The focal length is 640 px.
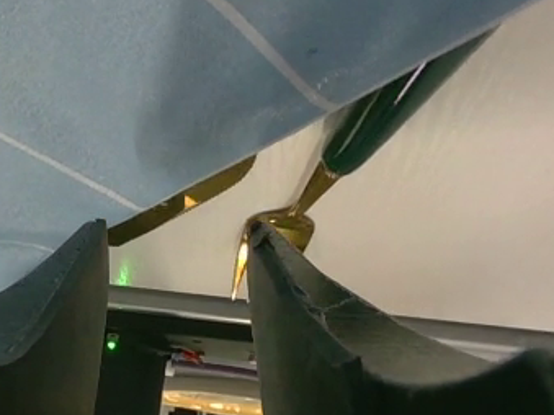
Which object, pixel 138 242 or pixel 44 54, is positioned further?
pixel 138 242

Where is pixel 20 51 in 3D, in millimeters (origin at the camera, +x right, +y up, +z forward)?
(-57, 35, 134)

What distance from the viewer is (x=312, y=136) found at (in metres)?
0.164

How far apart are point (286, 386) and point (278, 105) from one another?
0.176 feet

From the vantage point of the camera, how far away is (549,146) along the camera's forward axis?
162 mm

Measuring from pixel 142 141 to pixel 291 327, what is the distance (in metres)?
0.083

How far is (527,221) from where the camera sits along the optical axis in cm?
20.8

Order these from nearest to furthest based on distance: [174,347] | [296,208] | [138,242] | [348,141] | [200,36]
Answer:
[200,36] → [348,141] → [296,208] → [138,242] → [174,347]

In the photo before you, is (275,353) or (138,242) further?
(138,242)

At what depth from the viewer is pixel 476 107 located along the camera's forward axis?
0.148 metres

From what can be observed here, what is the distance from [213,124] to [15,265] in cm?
15.6

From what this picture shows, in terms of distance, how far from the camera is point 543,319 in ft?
1.031

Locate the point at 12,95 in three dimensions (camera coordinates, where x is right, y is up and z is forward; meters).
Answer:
(-0.066, 0.028, 0.152)

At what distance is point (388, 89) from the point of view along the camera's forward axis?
0.129m

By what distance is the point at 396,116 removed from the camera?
0.442ft

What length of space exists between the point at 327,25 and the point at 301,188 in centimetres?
9.6

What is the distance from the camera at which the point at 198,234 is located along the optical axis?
24.0cm

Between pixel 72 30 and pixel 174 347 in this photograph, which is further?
pixel 174 347

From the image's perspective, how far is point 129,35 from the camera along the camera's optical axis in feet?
0.411

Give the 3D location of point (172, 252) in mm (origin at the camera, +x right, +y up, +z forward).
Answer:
(-44, -19, 266)

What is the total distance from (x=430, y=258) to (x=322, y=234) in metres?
0.045

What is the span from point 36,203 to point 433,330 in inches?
9.36

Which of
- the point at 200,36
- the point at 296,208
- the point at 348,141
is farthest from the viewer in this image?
the point at 296,208
